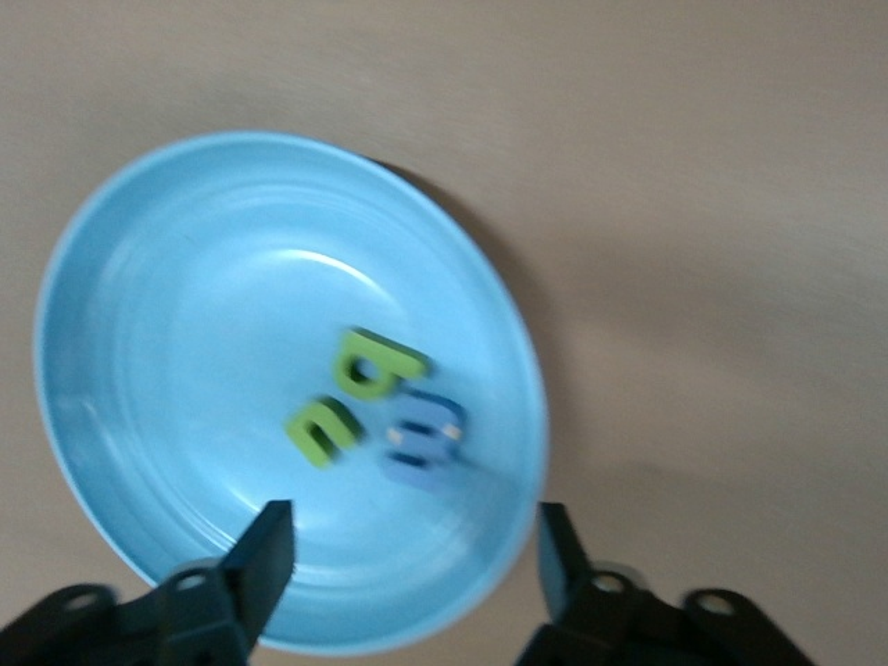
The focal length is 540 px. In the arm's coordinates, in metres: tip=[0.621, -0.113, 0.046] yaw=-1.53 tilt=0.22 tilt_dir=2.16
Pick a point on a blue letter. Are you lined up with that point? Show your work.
Blue letter: at (423, 440)
Spot straight below the gripper: (441, 481)
Error right in the image ≈ -0.006 m
Error up in the image ≈ 0.017 m
Image right, in the arm's axes = (cos(yaw), sin(yaw)) = (cos(-1.53), sin(-1.53)) = (0.041, -0.999)
Image up, in the arm's axes = (-sin(yaw), cos(yaw)) = (0.999, 0.041)
Move = error right × image right + error up × image up = -0.006 × (0.041, -0.999) + 0.017 × (0.999, 0.041) = (0.017, 0.007) m
Goal = tip + move = (0.621, -0.113) + (0.017, 0.007) = (0.638, -0.106) m
Distance to move = √(0.017² + 0.007²) = 0.018 m
Lined up (within 0.02 m)? 0.018 < 0.02, so yes
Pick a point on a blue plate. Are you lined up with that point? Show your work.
Blue plate: at (181, 304)
Spot straight below the gripper: (441, 481)
Error right in the image ≈ -0.104 m
Error up in the image ≈ 0.066 m
Image right, in the arm's axes = (cos(yaw), sin(yaw)) = (cos(-1.53), sin(-1.53)) = (0.041, -0.999)
Image up, in the arm's axes = (-sin(yaw), cos(yaw)) = (0.999, 0.041)
Move = error right × image right + error up × image up = -0.104 × (0.041, -0.999) + 0.066 × (0.999, 0.041) = (0.062, 0.107) m
Goal = tip + move = (0.621, -0.113) + (0.062, 0.107) = (0.683, -0.006) m
Distance to move = √(0.062² + 0.107²) = 0.124 m
Lined up (within 0.02 m)? 0.124 ≥ 0.02, so no
